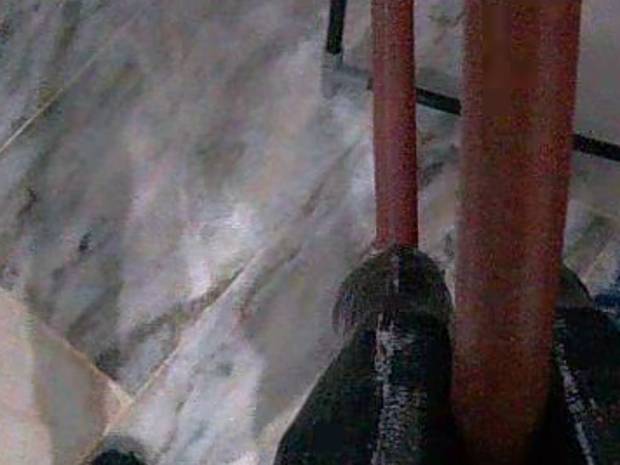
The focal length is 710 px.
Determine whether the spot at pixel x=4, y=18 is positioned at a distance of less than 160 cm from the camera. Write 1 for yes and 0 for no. 1
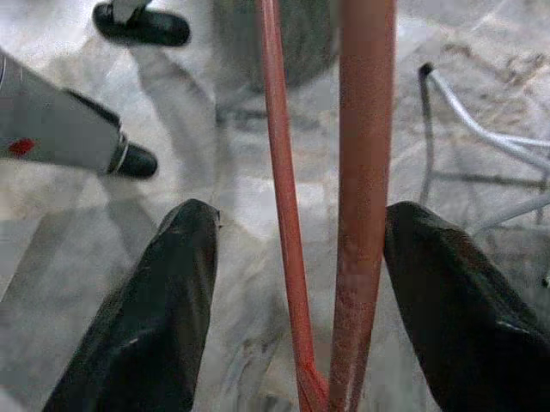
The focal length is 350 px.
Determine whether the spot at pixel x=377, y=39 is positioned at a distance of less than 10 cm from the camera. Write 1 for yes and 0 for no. 1
